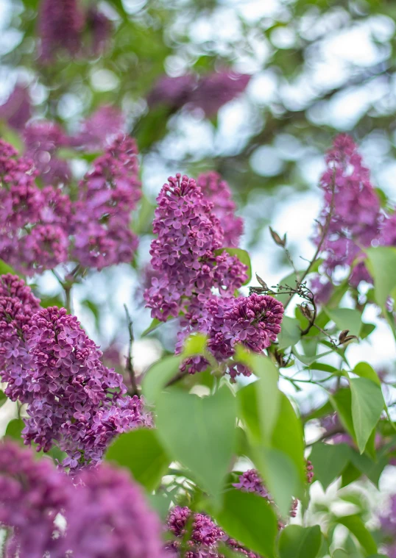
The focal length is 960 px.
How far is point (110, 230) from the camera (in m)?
0.98
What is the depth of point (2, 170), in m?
0.94
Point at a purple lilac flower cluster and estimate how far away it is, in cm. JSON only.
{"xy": [348, 210], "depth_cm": 98.9}
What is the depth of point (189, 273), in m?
0.81
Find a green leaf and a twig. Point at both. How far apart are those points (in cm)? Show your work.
Green leaf: at (199, 434), depth ≈ 57.7 cm
Twig: at (322, 235), depth ≈ 91.3 cm
Difference across the image ≈ 17.8 cm
Depth difference = 91.3 − 57.7 = 33.6 cm
Distance = √(difference across the image² + depth difference²) = √(17.8² + 33.6²) = 38.0 cm
